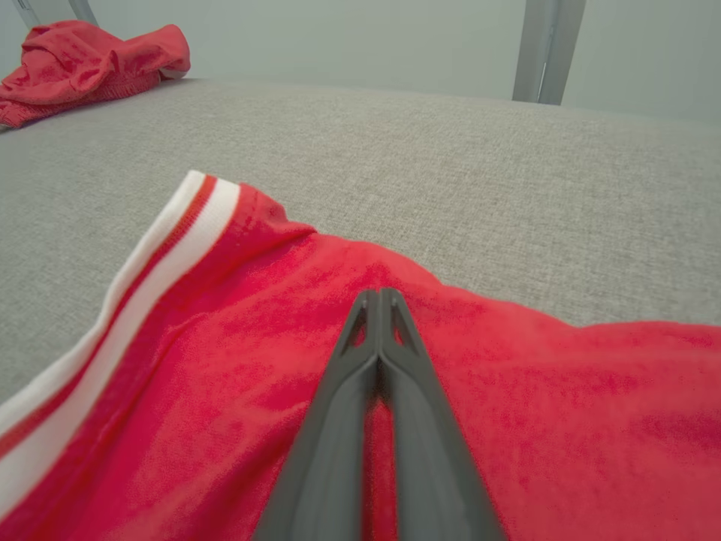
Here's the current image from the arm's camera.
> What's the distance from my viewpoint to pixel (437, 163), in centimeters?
Looks like 20.4 centimeters.
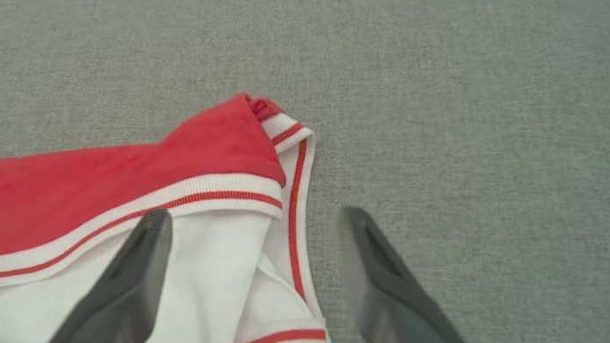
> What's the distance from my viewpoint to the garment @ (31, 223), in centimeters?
Looks like 18.3 centimeters.
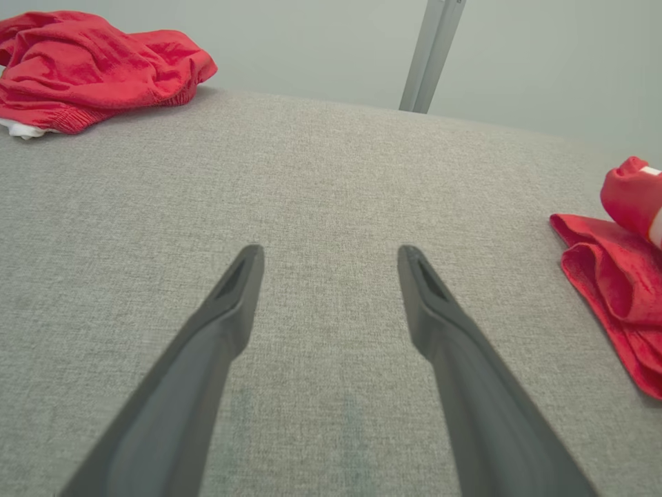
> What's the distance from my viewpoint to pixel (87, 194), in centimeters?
Looks like 21.6 centimeters.
